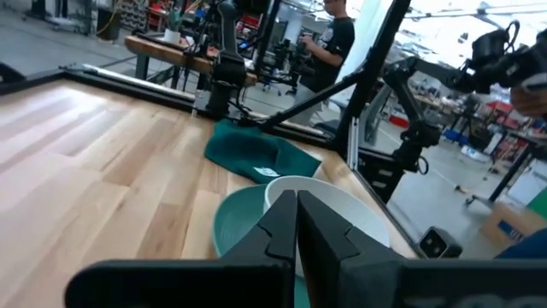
(1) How much lateral travel brings the tool tip in line with the white bowl at <350, 208> in inches?
Solution: Right: 4 inches
(2) Teleop check — nudging the hand 20 inches forward, would it still be short of the white bowl at <350, 208>?
Solution: No
(3) In the wrist-mounted camera's picture, how far above or below the tool's aim does the white bowl at <350, 208> appear in inches?
Solution: Down: 6 inches
